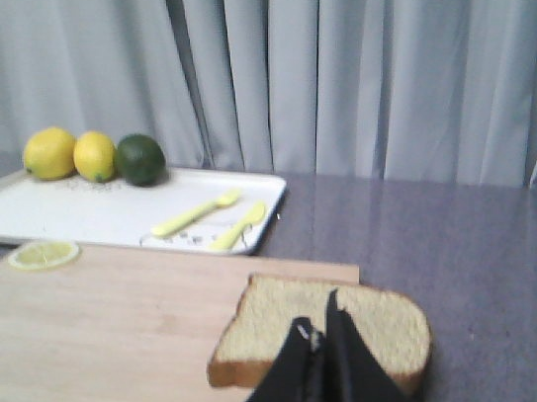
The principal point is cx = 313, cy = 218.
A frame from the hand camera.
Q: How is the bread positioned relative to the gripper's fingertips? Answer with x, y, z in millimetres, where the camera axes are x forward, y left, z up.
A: (228, -53, -43)
